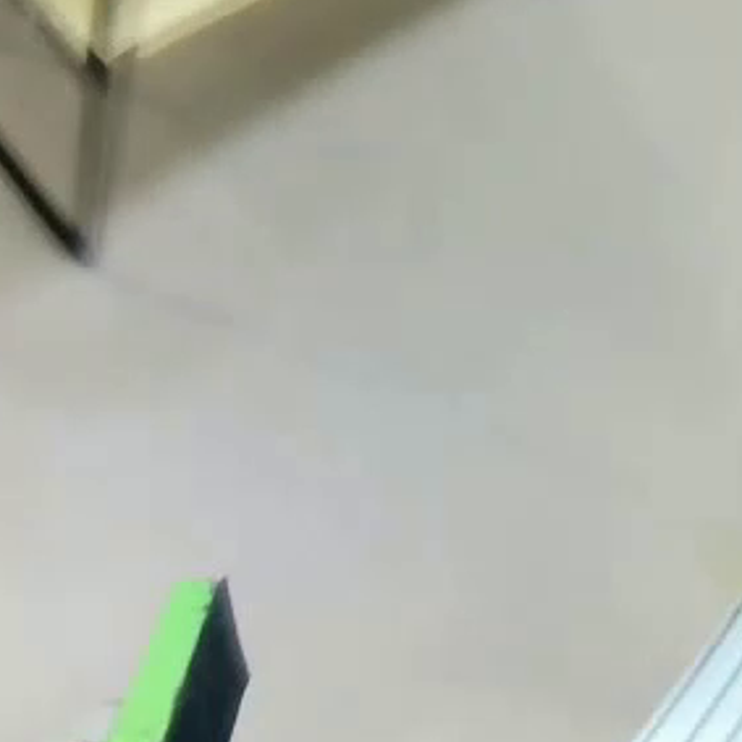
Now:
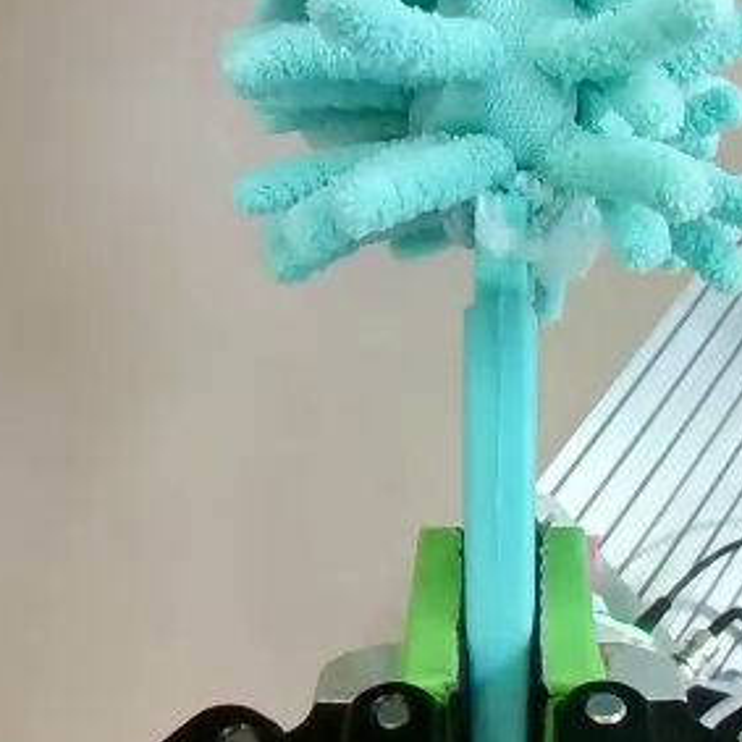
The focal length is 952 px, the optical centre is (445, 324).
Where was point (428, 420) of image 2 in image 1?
out of view
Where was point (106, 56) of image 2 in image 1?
out of view
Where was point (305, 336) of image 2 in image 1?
out of view
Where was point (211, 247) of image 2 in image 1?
out of view
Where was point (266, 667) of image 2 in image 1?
out of view
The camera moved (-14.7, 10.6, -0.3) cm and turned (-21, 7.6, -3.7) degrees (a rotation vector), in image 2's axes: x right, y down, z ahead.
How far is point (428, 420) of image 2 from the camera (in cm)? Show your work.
Same point in image 1: out of view, so can't triangulate
Depth ≈ 43.2 cm
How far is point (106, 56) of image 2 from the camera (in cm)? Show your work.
Same point in image 1: out of view, so can't triangulate
Depth ≈ 35.6 cm
